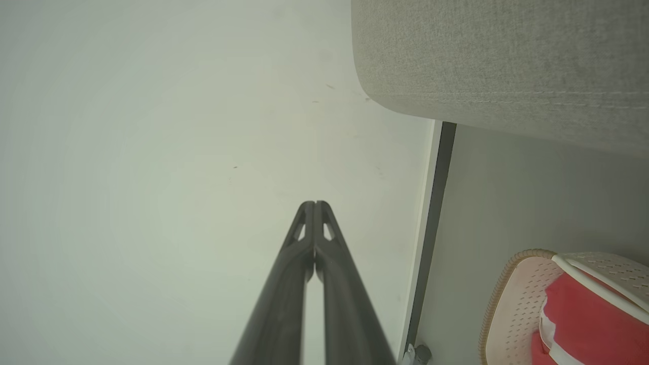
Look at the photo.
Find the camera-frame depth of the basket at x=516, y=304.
40.2 cm.
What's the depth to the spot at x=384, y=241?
77.7 cm.
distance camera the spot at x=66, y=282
69.1 cm.
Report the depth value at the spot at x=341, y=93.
57.8 cm.
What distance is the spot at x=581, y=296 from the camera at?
32.0 cm.
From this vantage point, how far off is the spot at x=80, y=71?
49.0 cm.
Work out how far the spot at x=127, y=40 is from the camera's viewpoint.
48.2 cm.
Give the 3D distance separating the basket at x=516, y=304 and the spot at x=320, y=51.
61.5 cm.
